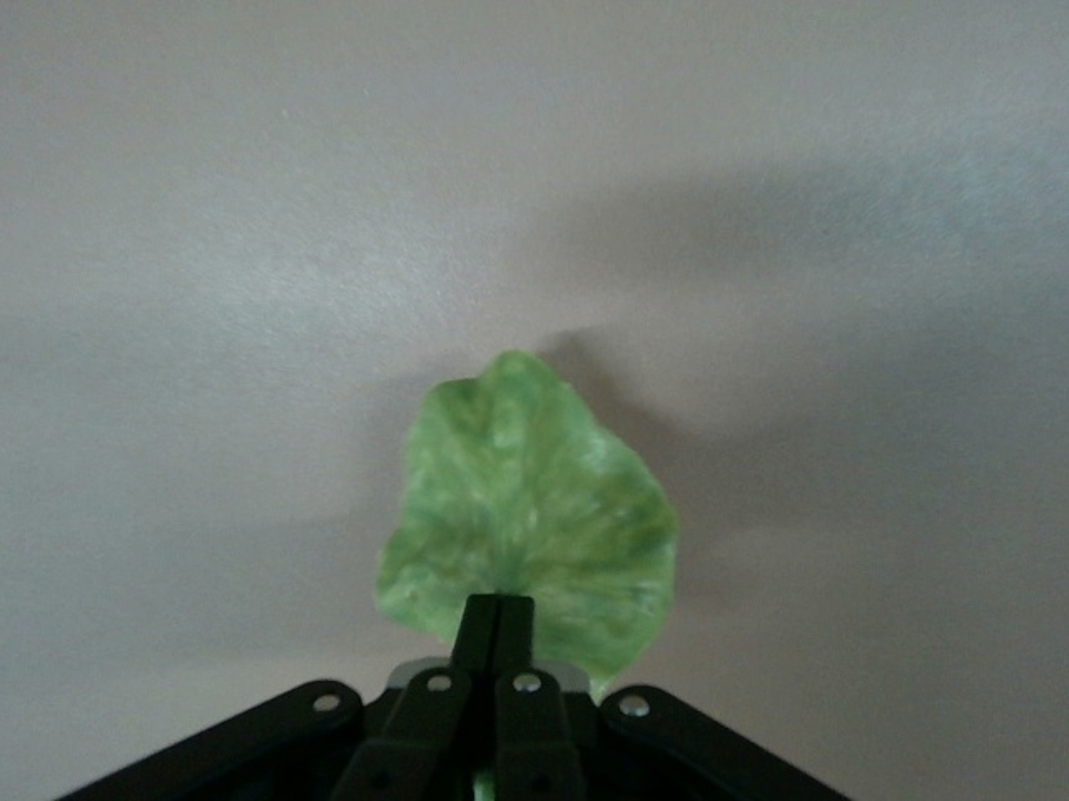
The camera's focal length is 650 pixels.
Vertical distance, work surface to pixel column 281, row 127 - 0.0 cm
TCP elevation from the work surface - 8.8 cm
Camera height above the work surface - 23.5 cm
